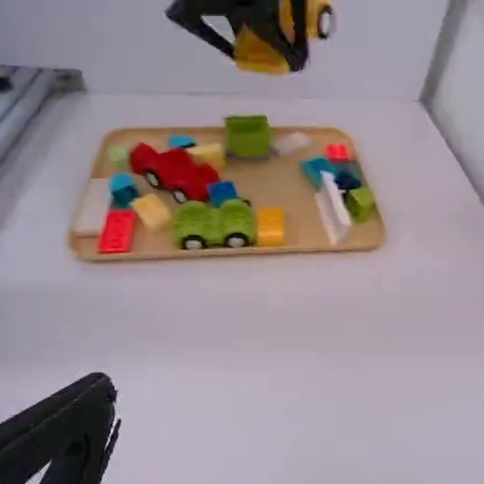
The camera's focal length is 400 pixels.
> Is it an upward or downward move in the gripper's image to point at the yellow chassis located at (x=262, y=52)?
Up
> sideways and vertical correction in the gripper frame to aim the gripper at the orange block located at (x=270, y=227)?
4 cm to the left / 11 cm down
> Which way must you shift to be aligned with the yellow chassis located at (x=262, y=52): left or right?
Left
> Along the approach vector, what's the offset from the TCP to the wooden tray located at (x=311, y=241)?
About 38 cm
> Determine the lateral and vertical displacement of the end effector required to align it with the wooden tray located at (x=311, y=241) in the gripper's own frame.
1 cm to the right / 14 cm down
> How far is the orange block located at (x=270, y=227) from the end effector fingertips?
About 39 cm
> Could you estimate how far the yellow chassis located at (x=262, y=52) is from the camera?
About 33 cm
